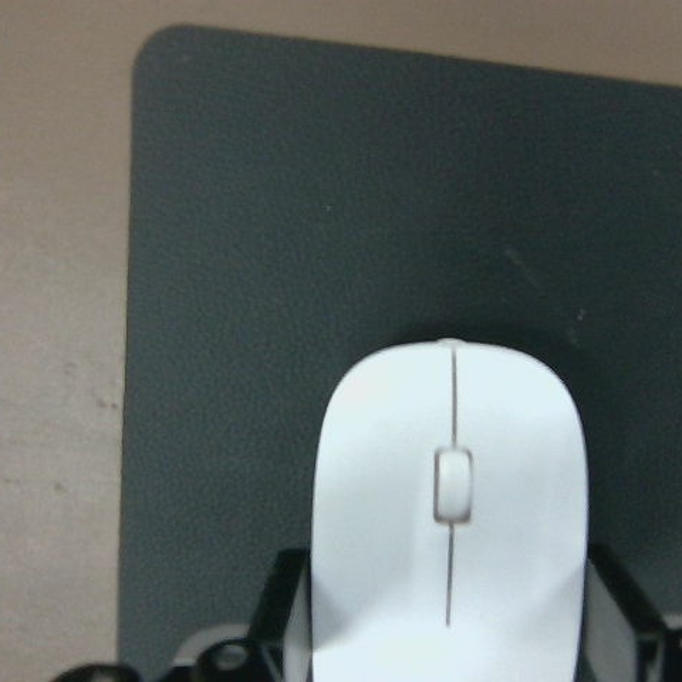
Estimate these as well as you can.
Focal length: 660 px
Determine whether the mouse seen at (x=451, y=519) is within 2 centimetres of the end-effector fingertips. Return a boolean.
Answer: false
